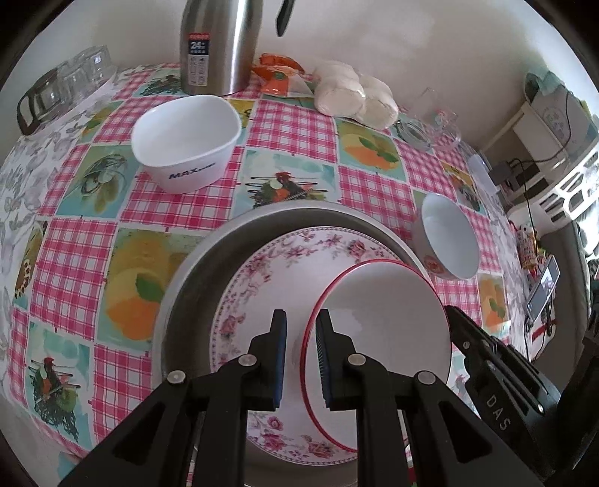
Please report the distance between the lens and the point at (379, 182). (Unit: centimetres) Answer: 29.7 cm
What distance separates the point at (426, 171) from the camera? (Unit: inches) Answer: 13.4 in
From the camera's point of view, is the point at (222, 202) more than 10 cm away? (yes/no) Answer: Yes
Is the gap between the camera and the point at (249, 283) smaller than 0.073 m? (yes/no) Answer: No
